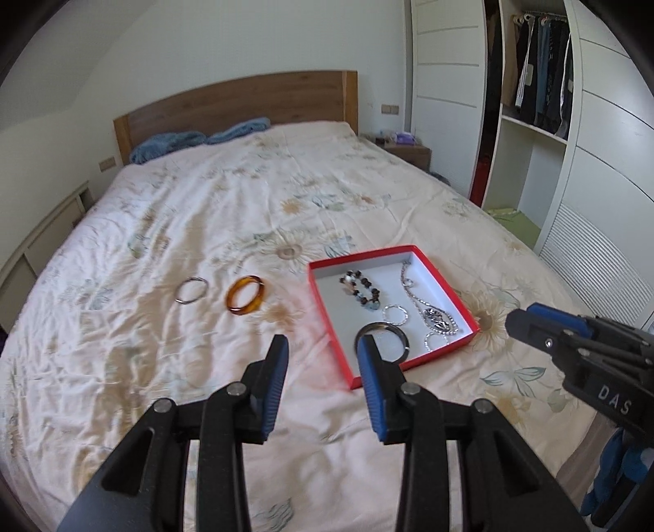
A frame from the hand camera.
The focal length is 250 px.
Comparing the wooden headboard at column 245, row 98 and the spot at column 482, row 248, the more distant object is the wooden headboard at column 245, row 98.
The photo places the spot at column 234, row 283 at a depth of 17 in.
Checking the nightstand at column 403, row 149 against the spot at column 135, row 317, the one with less depth is the spot at column 135, row 317.
Seen from the camera, the spot at column 151, row 322 lies further off than the spot at column 377, row 382 by about 11 in.
